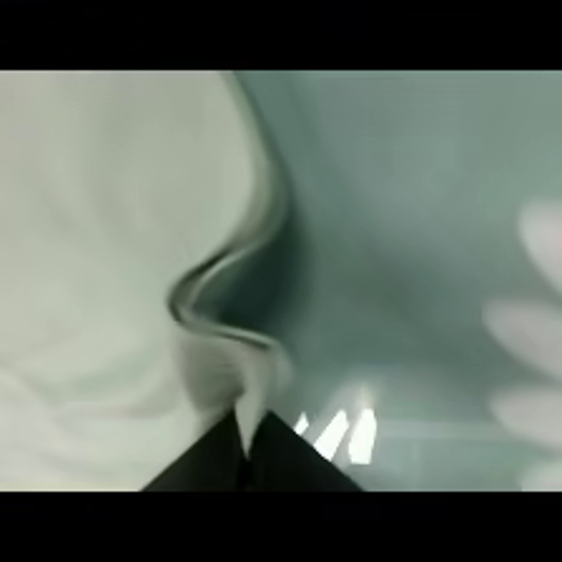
<question>Range to the surface at (x=508, y=282) in millimeters?</question>
<answer>127 mm.</answer>
<question>distance camera the surface at (x=432, y=179)
Answer in millimeters.</question>
<answer>122 mm.</answer>
<question>The surface at (x=410, y=462) and the surface at (x=480, y=86): which one is nearer to the camera?</question>
<answer>The surface at (x=480, y=86).</answer>
<question>How far is the surface at (x=437, y=410) from me, looking through this camera in millimeters?</question>
<answer>161 mm.</answer>
<question>The surface at (x=440, y=179) — depth in millimeters?</question>
<answer>121 mm.</answer>
<question>How far away does the surface at (x=510, y=289) sit from the point where this was shot in millimeters?</question>
<answer>128 mm.</answer>
<question>Based on this photo, what's the distance between the surface at (x=410, y=462) and the surface at (x=510, y=289) in millimeters?</question>
<answer>67 mm.</answer>
